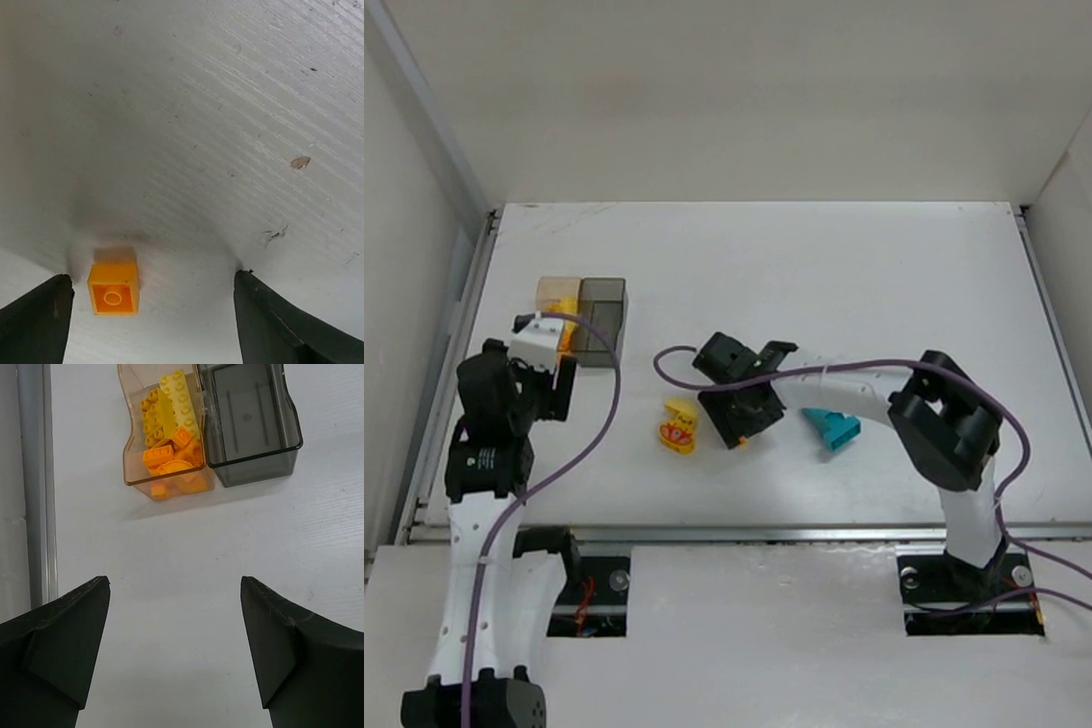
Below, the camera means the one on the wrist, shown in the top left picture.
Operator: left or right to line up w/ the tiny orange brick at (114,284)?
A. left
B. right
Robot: A. left
